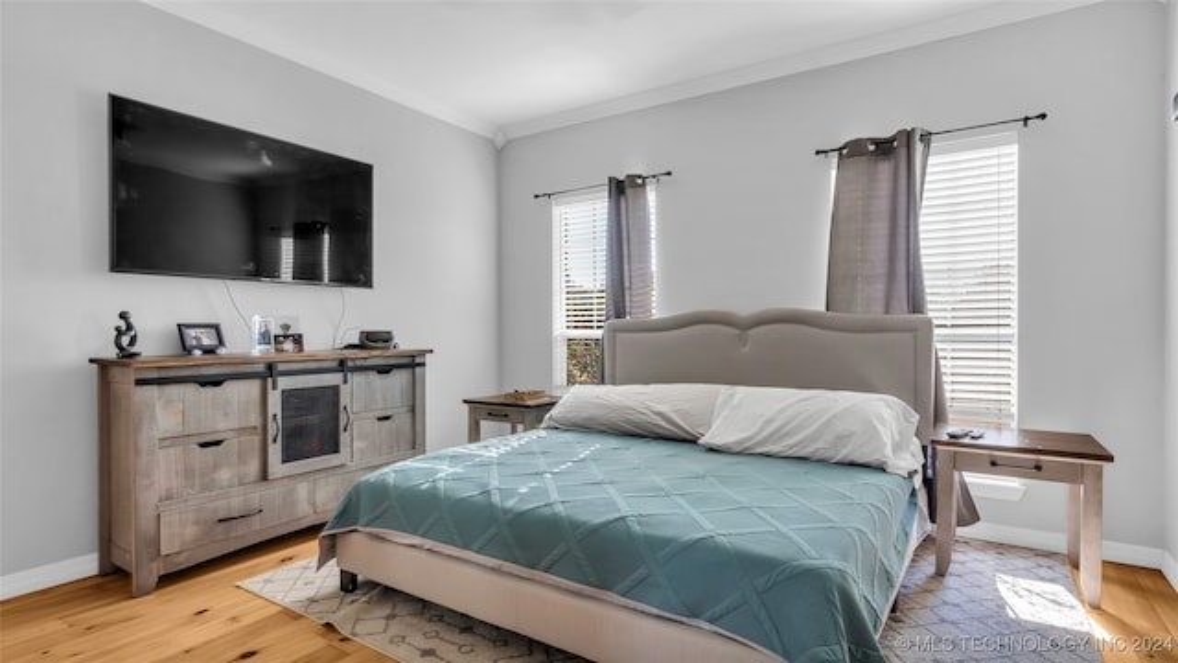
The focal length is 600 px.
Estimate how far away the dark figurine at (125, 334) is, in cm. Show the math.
Edge pixels: (122, 310), (128, 358)
Real size ≈ 22.2 cm
Size in the image = √((128 - 122)² + (358 - 310)²) = 48 px
Distance = focal length × real size / size in the image = 600 × 22.2 / 48 = 277.5 cm
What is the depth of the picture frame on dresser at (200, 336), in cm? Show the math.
Edge pixels: (178, 338), (224, 338)
Real size ≈ 23.2 cm
Size in the image = 224 - 178 = 46 px
Distance = focal length × real size / size in the image = 600 × 23.2 / 46 = 302.6 cm
